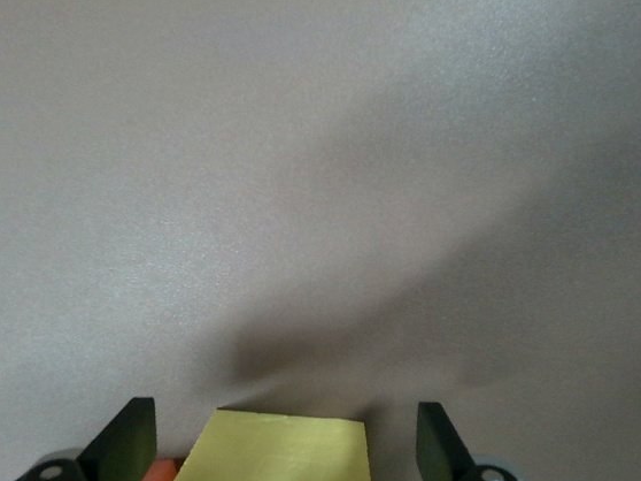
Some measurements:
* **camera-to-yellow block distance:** 15 centimetres
